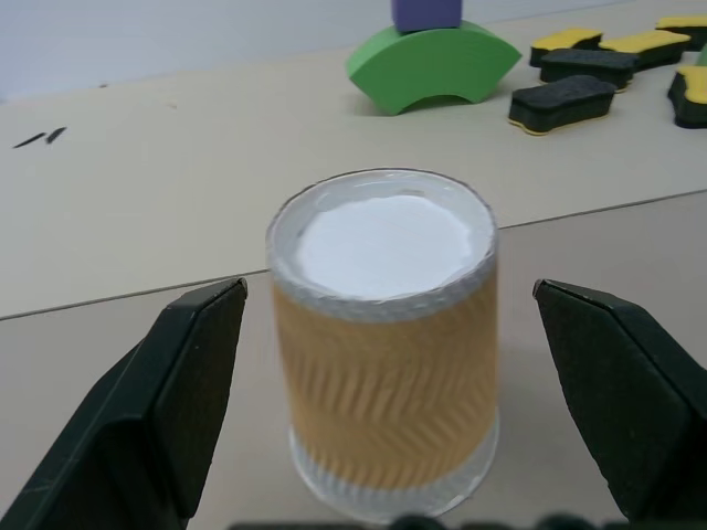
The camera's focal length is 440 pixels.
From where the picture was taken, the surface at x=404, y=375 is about 9.2 cm away.
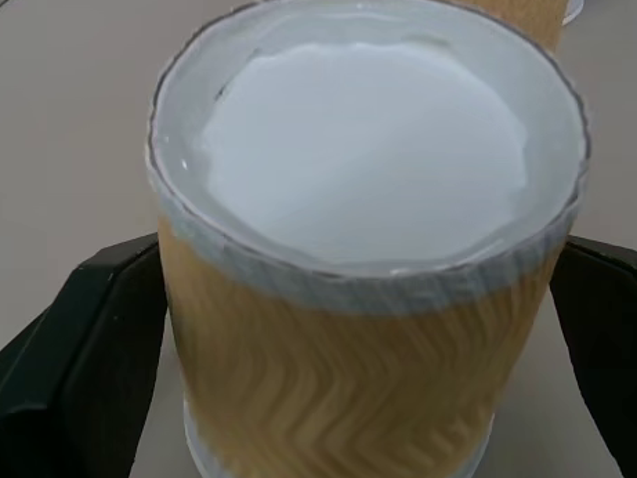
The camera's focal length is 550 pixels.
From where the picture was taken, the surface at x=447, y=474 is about 8.8 cm away.
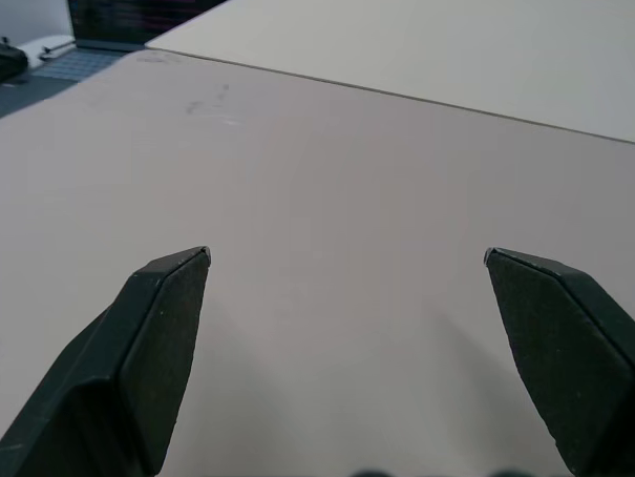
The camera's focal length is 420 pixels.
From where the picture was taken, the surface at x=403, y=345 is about 12.7 cm away.
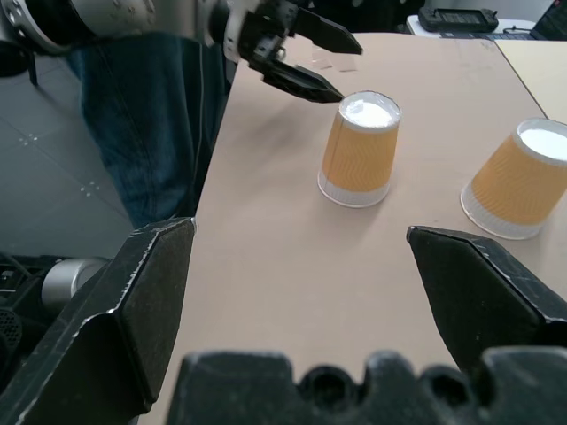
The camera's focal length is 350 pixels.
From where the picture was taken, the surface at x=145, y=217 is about 101.1 cm away.
